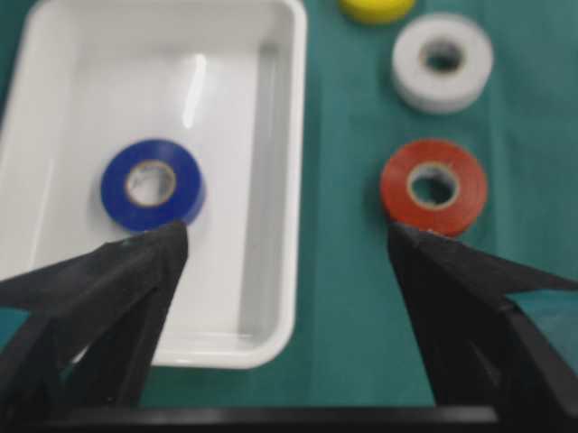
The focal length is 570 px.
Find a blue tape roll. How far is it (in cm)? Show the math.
Pixel: (163, 155)
Opposite edges: (101, 192), (201, 176)
Apparent span = √((201 - 101)² + (192 - 176)²) = 101 px
Actual span ≈ 7.4 cm
Depth = focal length · actual span / apparent span = 570 · 7.4 / 101 = 41.8 cm
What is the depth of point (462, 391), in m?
0.12
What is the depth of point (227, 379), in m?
0.39
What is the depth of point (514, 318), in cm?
9.1
